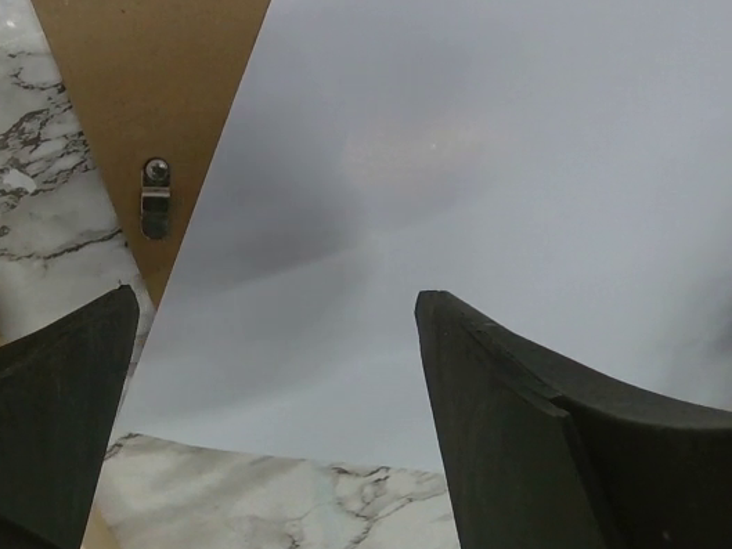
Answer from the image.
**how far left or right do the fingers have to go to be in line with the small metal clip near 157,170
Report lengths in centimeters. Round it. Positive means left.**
+3

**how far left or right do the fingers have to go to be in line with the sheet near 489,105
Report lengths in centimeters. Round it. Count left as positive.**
-6

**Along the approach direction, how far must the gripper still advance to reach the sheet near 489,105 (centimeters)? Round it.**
6

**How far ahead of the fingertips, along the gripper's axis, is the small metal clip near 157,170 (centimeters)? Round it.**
3

